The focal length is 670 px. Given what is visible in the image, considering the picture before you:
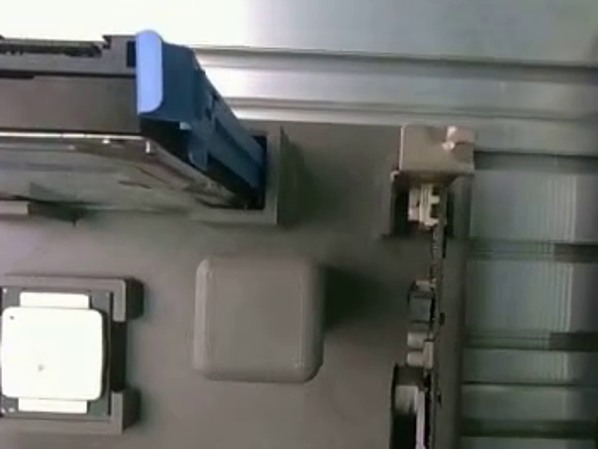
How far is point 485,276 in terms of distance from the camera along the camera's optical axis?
29.0cm

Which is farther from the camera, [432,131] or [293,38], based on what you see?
[293,38]

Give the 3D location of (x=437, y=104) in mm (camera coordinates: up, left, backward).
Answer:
(53, -62, -298)

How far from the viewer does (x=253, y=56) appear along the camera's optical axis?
0.309 m

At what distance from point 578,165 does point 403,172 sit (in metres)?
0.150

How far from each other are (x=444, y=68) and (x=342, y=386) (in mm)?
147

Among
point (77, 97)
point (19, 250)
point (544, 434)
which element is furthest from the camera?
point (19, 250)

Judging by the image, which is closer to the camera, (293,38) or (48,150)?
(48,150)

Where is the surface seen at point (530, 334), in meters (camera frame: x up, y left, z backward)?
(-0.049, -0.103, -0.286)

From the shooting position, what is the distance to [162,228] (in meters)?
0.300

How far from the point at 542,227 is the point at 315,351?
0.570ft

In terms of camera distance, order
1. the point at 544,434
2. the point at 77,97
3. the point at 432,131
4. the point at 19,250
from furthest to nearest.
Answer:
1. the point at 19,250
2. the point at 544,434
3. the point at 432,131
4. the point at 77,97

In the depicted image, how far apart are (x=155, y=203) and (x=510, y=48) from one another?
0.546 feet

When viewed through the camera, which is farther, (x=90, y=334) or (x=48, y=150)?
(x=90, y=334)

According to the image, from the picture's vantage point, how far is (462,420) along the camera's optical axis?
0.938 ft

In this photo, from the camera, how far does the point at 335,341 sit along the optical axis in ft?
0.951

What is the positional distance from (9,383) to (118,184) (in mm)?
124

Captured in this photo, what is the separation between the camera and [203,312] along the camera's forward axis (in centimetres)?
15.5

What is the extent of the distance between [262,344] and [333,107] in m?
0.172

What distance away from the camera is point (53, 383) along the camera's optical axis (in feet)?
0.933

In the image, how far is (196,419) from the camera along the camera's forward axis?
11.54 inches

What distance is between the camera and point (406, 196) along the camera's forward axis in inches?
10.12

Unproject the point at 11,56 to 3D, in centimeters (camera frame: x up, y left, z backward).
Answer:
(3.5, 6.0, -15.4)
